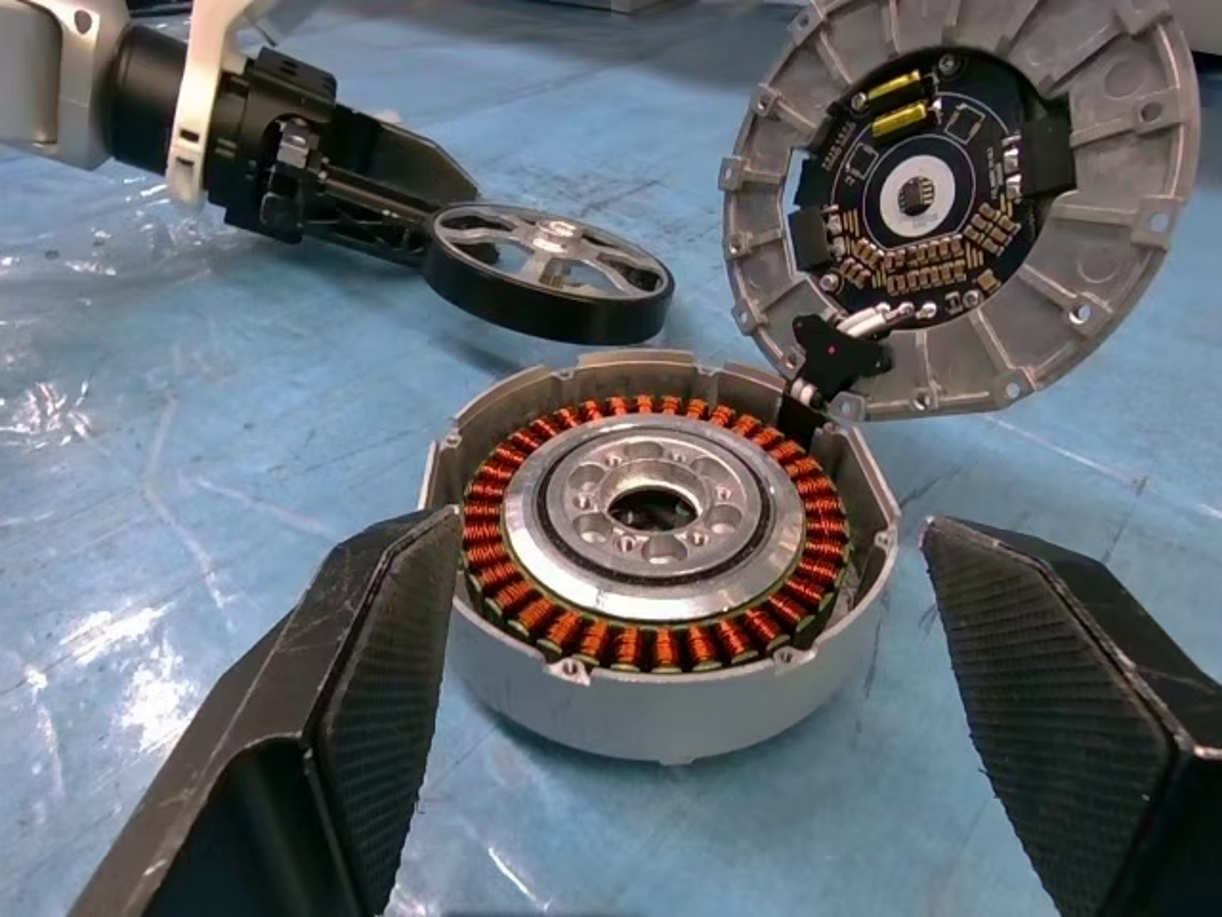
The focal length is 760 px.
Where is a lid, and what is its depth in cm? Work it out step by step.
Pixel: (969, 218)
Edges: (726, 209), (1180, 209)
Apparent size = 1180 - 726 = 454 px
Physical size ≈ 9.0 cm
Depth = focal length * physical size / apparent size = 760 * 9.0 / 454 = 15.1 cm
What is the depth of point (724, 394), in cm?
18.4
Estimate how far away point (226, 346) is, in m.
0.25
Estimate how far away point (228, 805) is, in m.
0.06
